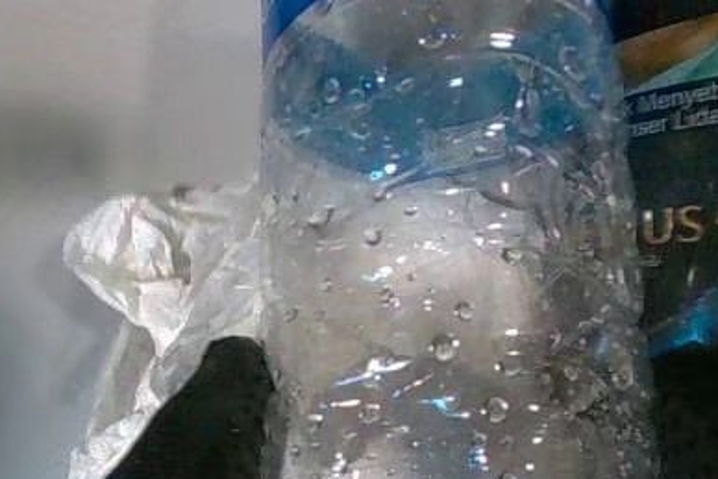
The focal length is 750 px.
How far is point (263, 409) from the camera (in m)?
0.089
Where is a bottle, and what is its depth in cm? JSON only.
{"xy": [465, 441], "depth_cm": 8.7}
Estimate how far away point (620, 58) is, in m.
0.110
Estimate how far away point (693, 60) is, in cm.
10.6
